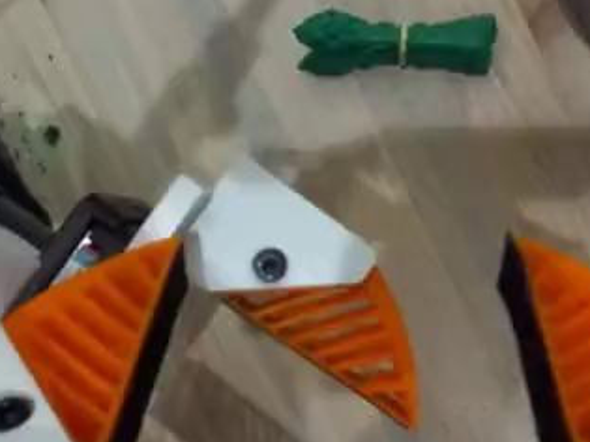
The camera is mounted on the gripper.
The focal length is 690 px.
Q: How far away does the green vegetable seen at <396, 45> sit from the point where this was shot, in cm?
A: Its depth is about 34.7 cm.
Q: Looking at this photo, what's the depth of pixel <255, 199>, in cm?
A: That's 20.3 cm.
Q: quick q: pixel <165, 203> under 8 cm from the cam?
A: No.
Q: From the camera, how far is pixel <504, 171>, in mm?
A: Estimated at 358 mm.
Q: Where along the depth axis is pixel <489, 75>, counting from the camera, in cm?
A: Pixel <489, 75> sits about 35.5 cm away.
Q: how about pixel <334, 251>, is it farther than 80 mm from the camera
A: Yes.
